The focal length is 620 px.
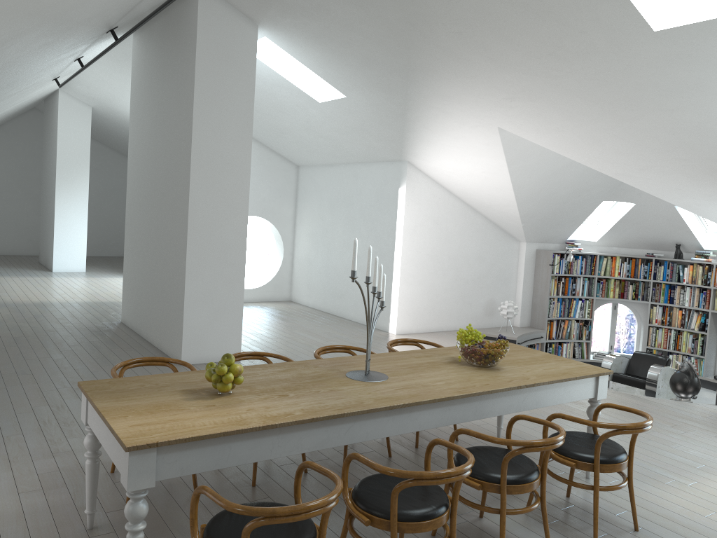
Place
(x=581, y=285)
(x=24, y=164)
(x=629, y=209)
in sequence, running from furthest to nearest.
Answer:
(x=24, y=164) > (x=581, y=285) > (x=629, y=209)

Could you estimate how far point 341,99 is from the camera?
8.04 meters

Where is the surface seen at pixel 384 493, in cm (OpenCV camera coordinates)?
(12, 115, 293)

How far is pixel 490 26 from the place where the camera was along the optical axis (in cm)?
527

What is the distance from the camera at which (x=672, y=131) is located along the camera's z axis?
5.66 metres

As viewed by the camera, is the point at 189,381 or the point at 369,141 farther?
the point at 369,141

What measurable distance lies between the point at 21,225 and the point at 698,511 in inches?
703

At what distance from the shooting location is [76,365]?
6.58 meters

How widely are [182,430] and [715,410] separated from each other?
19.2 feet

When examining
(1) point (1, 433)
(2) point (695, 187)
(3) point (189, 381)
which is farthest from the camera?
(2) point (695, 187)

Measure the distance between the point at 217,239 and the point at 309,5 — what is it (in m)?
2.68

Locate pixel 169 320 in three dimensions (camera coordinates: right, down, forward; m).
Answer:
(-2.19, 0.81, 7.20)

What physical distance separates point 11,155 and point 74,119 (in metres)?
4.25

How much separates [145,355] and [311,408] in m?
4.61

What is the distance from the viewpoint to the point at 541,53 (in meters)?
5.35

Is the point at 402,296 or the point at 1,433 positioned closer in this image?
the point at 1,433

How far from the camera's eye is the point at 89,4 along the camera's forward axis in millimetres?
4188

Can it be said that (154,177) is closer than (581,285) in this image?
Yes

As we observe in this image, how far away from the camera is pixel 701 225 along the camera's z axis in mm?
10254

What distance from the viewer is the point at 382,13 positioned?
5.76 m

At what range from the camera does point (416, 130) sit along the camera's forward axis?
8013 mm

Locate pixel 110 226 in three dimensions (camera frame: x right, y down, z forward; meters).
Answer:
(-7.47, -0.72, 18.73)

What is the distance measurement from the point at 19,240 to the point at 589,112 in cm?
1640
